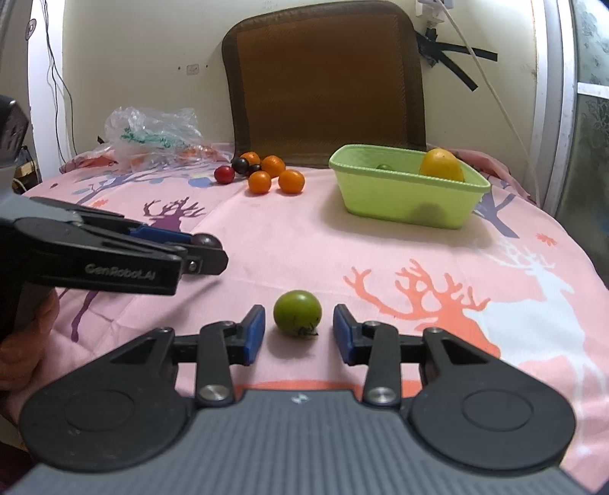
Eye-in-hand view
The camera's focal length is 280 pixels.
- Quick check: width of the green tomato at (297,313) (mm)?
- 25 mm
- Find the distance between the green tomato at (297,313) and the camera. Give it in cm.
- 14 cm
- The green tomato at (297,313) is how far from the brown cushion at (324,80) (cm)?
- 47 cm
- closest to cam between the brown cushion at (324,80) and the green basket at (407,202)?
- the green basket
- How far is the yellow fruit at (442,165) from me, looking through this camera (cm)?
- 29 cm
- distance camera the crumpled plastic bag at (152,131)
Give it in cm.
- 50 cm
